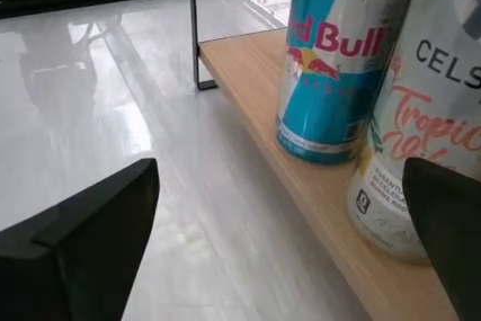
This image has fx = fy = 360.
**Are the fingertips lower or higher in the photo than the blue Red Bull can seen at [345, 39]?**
lower

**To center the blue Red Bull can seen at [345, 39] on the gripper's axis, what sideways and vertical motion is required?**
right 31 mm, then up 32 mm

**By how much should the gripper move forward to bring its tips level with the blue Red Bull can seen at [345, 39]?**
60 mm

